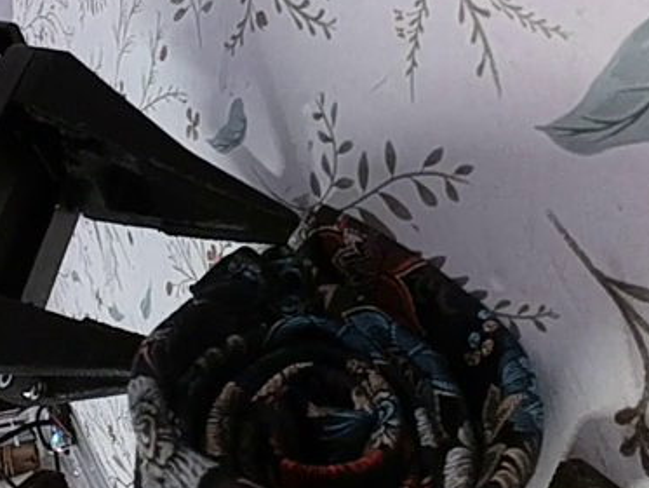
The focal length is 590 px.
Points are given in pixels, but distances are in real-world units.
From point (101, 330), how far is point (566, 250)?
95 mm

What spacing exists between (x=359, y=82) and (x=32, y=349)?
9.4 centimetres

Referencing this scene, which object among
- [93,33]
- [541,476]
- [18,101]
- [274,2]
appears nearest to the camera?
[541,476]

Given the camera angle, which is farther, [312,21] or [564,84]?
[312,21]

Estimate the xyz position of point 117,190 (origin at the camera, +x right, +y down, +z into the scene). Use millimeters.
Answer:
(-61, -15, 166)

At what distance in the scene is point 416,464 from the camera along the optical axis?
3.82 inches

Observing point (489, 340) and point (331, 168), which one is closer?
point (489, 340)

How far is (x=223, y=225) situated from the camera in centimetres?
15.9

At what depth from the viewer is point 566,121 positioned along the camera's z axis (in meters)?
0.092

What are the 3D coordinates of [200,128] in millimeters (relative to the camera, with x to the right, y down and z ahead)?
(-43, -40, 200)

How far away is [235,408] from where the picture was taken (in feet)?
0.341

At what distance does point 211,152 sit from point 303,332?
0.321 feet

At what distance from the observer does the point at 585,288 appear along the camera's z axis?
3.71 inches

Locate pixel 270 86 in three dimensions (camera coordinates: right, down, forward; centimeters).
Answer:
(-1.5, -4.4, 16.2)

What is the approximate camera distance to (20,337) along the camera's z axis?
0.378 ft

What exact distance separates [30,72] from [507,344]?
127 mm

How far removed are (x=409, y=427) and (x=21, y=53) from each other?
0.420 feet

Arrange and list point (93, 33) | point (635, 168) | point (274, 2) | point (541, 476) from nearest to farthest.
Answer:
point (635, 168)
point (541, 476)
point (274, 2)
point (93, 33)

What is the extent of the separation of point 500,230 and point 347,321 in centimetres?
3.6

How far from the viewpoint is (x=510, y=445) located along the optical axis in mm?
93

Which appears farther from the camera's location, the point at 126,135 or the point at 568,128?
the point at 126,135

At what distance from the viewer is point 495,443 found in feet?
0.309

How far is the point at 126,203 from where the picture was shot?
0.170 metres
